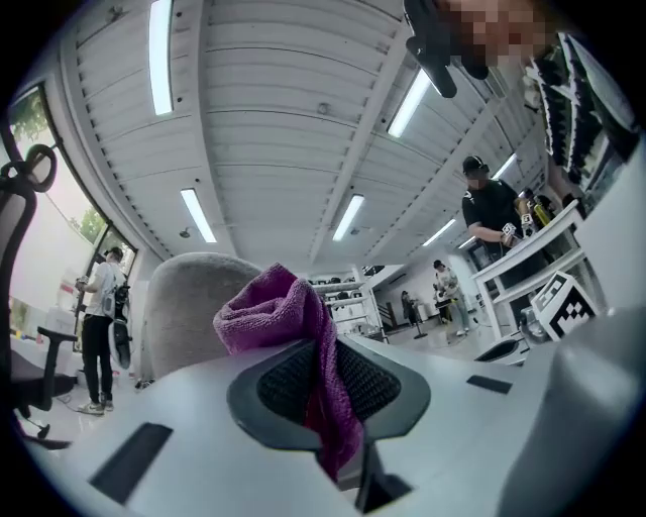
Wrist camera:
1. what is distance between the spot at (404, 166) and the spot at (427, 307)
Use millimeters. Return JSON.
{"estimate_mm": 5606}
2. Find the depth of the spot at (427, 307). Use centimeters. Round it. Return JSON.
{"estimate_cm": 545}
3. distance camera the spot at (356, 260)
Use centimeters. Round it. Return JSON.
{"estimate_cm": 487}
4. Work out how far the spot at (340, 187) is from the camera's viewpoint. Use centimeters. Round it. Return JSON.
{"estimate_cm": 234}
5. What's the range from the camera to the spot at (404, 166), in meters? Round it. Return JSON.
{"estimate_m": 2.24}
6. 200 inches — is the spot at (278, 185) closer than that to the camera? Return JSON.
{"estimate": true}
